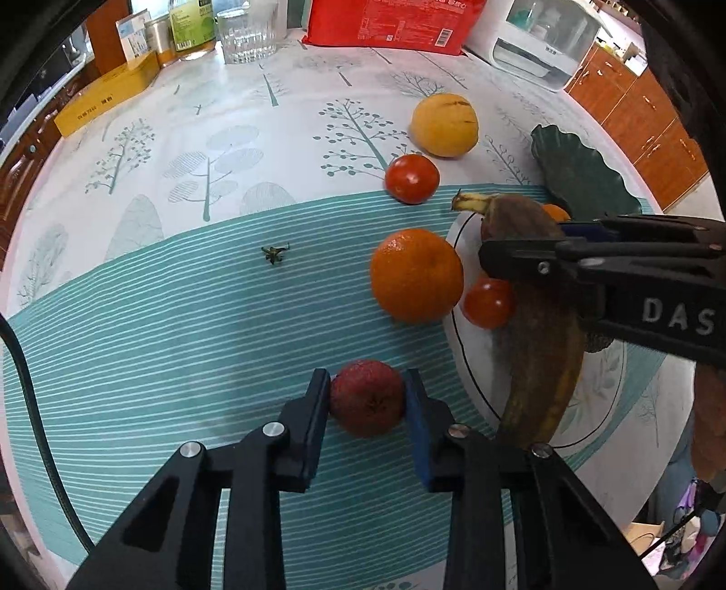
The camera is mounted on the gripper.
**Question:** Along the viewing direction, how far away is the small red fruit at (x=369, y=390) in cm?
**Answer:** 10.4 centimeters

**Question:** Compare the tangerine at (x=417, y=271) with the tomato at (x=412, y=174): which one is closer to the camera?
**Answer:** the tangerine

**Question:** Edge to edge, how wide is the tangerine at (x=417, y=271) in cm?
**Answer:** 4.3 centimeters

